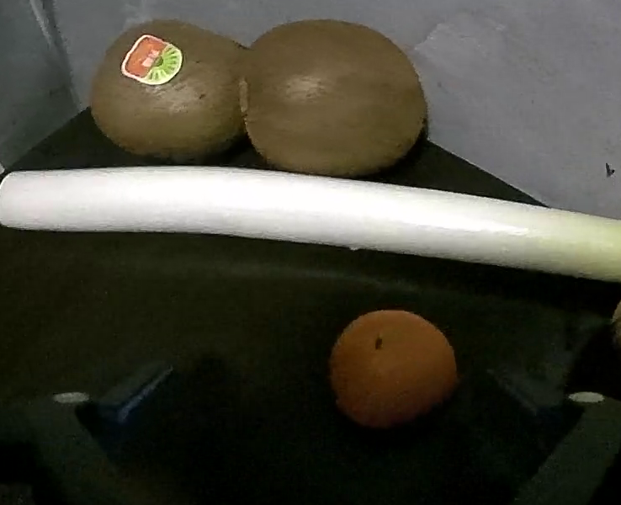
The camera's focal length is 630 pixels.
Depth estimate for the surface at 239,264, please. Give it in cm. Estimated at 21.1 cm.
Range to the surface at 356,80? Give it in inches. 7.7 in from the camera.
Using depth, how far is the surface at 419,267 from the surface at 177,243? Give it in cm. About 8.3 cm, straight-line.
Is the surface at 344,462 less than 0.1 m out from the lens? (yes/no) No
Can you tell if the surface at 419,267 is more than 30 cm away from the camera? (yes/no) No
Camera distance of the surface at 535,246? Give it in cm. About 18.5 cm from the camera.
